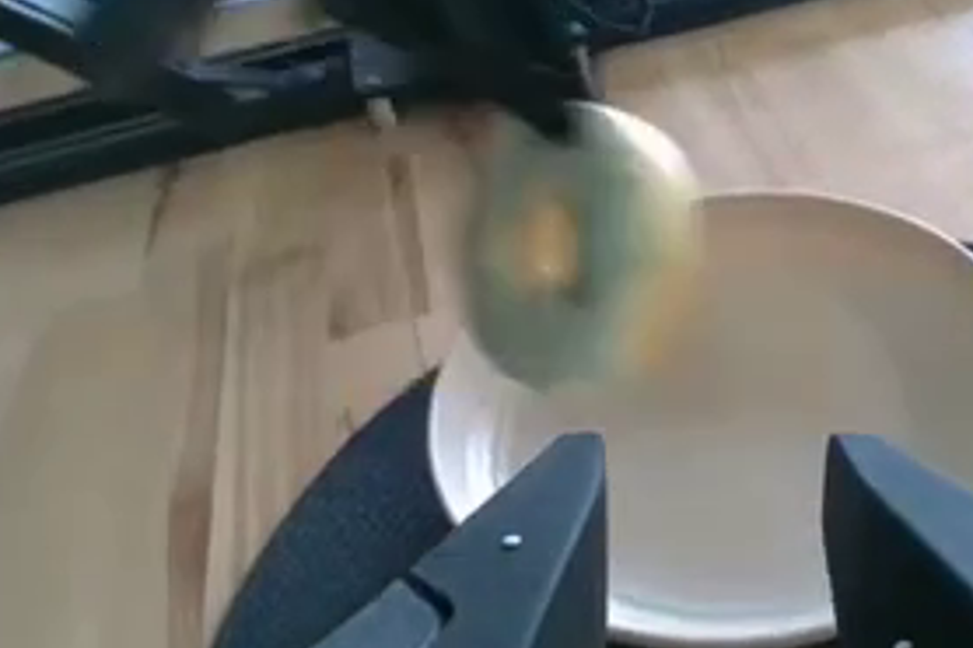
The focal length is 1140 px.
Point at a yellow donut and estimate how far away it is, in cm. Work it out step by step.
Position in the image: (586, 204)
Edge pixels: (573, 139), (590, 376)
Size in pixels = √((590 - 573)² + (376 - 139)²) = 238 px
Actual size ≈ 6.4 cm
Distance = focal length × actual size / size in pixels = 1140 × 6.4 / 238 = 30.7 cm
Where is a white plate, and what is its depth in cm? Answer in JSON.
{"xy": [859, 334], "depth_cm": 40.8}
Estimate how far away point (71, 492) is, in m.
0.422
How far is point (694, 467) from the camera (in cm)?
37.7
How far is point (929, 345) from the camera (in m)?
0.390
